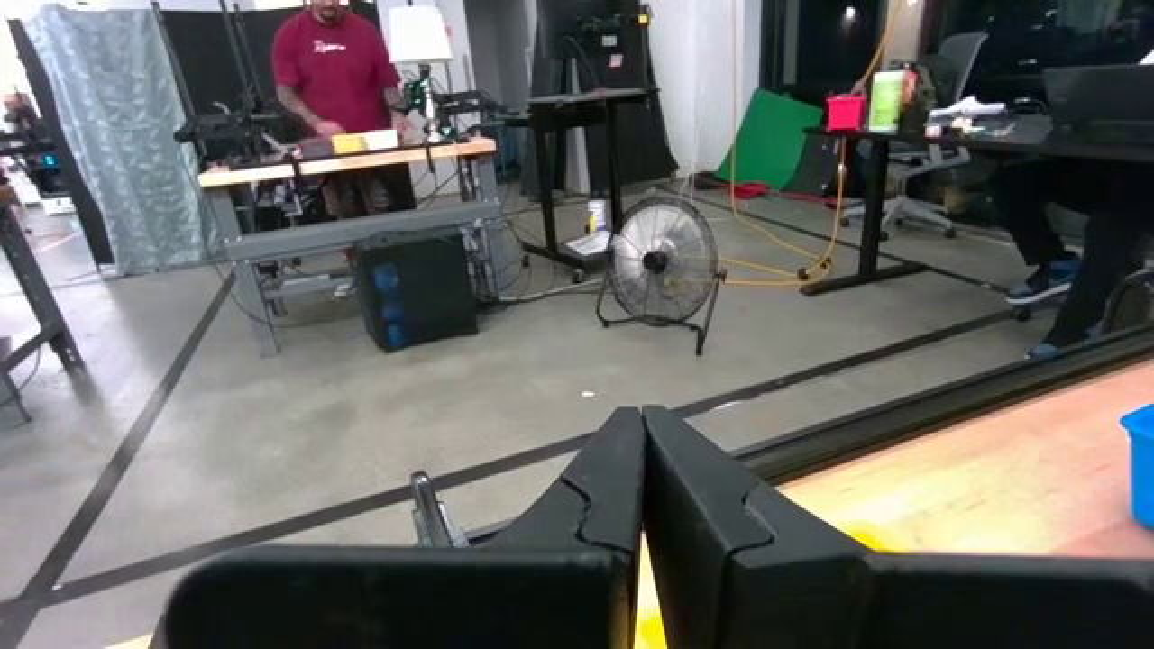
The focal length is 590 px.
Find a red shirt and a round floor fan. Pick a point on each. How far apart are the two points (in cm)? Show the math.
Red shirt: pixel (330, 60), depth ≈ 246.2 cm
Round floor fan: pixel (662, 271), depth ≈ 232.2 cm
Offset in the image plane ≈ 166.2 cm
Depth offset = 246.2 − 232.2 = 14.0 cm
Total distance = √(offset in the image plane² + depth offset²) = √(166.2² + 14.0²) = 166.8 cm
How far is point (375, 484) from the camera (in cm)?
171.7
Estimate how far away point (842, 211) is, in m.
3.595
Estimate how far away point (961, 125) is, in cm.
203.6
